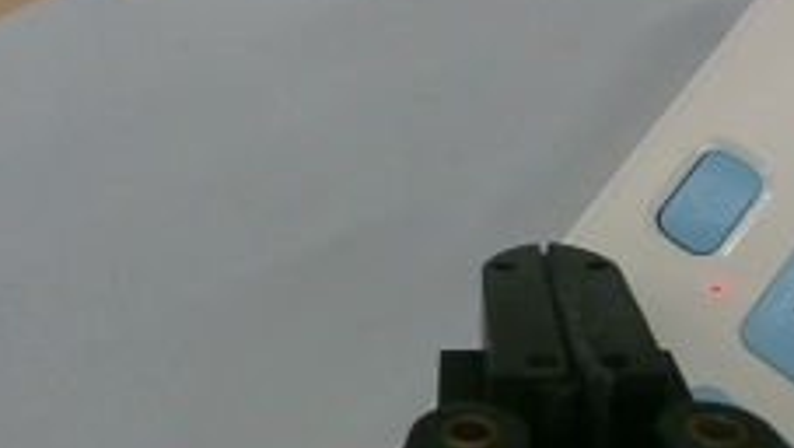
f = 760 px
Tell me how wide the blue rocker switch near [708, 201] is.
11 millimeters
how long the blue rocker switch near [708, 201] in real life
19 millimeters
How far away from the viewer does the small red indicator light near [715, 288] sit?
122 millimeters
